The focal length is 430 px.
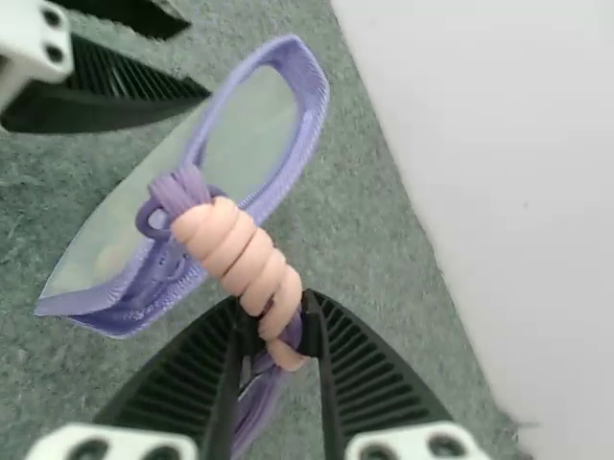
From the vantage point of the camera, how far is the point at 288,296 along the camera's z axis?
10.1 cm

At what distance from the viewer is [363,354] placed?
3.86 inches

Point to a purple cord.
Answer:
[161,203]

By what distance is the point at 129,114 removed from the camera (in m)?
0.147

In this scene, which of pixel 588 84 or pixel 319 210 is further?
pixel 319 210

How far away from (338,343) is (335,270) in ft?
1.134

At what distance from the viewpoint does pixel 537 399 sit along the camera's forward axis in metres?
0.555

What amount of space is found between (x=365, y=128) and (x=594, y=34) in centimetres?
23.1

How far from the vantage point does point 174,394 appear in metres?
0.082

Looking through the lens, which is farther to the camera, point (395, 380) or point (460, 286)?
point (460, 286)

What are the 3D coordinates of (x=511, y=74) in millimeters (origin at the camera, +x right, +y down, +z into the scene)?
(177, -142, 395)

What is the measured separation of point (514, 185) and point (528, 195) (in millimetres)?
16

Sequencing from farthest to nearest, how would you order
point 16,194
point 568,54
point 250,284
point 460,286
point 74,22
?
point 460,286
point 568,54
point 74,22
point 16,194
point 250,284

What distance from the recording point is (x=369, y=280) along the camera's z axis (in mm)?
476

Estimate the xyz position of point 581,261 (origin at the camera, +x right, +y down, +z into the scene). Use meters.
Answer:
(0.264, 0.030, 0.432)

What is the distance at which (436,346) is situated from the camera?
1.757 feet

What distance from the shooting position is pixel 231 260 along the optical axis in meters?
0.094

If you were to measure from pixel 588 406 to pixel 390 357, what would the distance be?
21.43 inches
